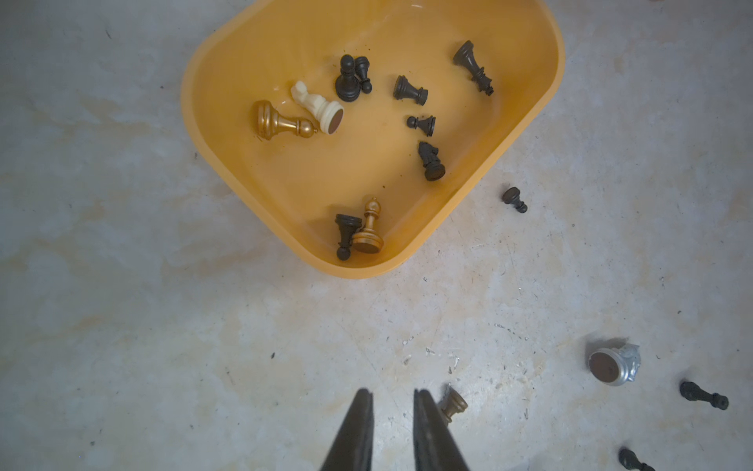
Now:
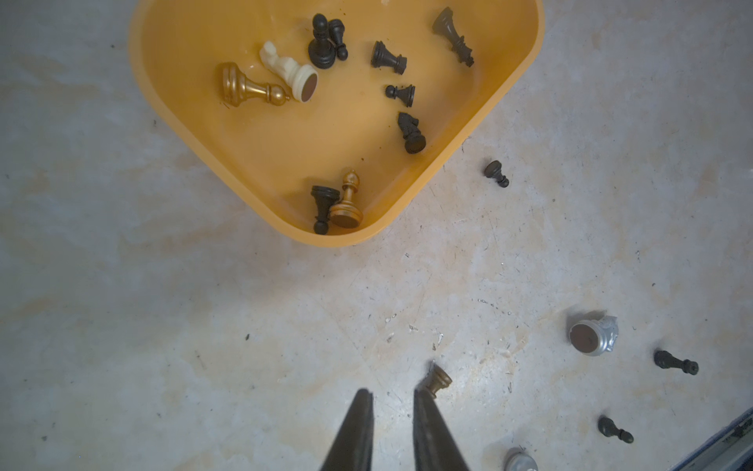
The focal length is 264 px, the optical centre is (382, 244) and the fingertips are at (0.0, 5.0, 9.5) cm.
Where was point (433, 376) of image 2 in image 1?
[449, 400]
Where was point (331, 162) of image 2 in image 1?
[354, 190]
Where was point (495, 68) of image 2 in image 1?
[516, 100]
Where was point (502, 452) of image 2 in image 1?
out of view
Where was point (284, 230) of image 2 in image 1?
[307, 260]
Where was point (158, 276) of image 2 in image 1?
[195, 296]
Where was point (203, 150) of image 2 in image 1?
[235, 183]
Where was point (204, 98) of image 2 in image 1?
[240, 133]
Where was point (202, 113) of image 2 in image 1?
[237, 146]
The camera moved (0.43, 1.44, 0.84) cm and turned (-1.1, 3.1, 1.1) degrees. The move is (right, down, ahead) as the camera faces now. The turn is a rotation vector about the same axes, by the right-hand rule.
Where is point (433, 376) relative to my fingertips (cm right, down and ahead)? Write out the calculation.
Match in image 1: (449, 400)
Lens distortion: small, but non-square pixels can throw off triangulation
Depth by eye ≈ 20.8 cm
Right of the camera ≈ 4.0 cm
Down from the camera ≈ 9.8 cm
Offset = (right, down, depth) - fingertips = (4.0, 9.8, 20.8) - (0.0, 5.0, 9.5) = (4.0, 4.8, 11.3) cm
Between the fingers? no
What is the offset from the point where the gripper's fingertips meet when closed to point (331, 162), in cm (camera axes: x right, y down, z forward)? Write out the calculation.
Match in image 1: (354, 190)
Lens distortion: small, but non-square pixels can throw off triangulation
Depth by eye ≈ 20.8 cm
Right of the camera ≈ -4.0 cm
Down from the camera ≈ -6.0 cm
Offset = (right, down, depth) - fingertips = (-4.0, -6.0, 20.8) - (0.0, 5.0, 9.5) = (-4.0, -11.0, 11.3) cm
Between the fingers? no
